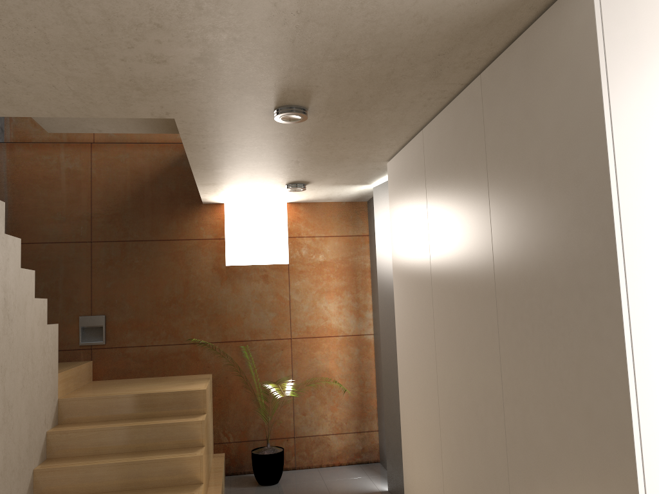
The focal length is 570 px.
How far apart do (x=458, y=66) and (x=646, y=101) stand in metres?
0.92

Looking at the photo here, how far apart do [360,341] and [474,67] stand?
3510 millimetres

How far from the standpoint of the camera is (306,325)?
17.9 feet

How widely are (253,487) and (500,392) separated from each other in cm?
315

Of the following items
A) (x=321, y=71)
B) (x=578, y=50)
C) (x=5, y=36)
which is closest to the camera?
(x=578, y=50)

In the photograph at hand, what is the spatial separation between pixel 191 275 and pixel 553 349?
395cm

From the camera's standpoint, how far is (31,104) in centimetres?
269

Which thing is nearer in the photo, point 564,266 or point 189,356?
point 564,266

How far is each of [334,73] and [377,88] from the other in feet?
0.94

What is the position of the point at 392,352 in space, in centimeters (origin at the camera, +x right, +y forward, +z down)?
(50, 452, 83)

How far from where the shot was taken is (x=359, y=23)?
204cm

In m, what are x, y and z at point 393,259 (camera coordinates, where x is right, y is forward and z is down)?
(0.45, 3.98, 0.09)

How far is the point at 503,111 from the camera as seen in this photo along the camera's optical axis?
2307 millimetres

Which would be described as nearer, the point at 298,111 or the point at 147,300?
the point at 298,111

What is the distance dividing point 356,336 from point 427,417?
222 centimetres

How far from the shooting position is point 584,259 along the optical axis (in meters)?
1.79

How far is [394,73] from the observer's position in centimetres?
250

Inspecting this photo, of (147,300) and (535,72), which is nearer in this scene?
(535,72)

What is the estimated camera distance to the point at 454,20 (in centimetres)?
205

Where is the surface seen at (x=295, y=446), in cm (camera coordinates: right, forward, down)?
(-32, 534, 186)

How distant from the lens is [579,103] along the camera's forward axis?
1801 millimetres

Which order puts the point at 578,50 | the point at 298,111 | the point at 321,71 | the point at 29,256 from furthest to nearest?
the point at 29,256 → the point at 298,111 → the point at 321,71 → the point at 578,50

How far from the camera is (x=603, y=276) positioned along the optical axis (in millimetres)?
1702
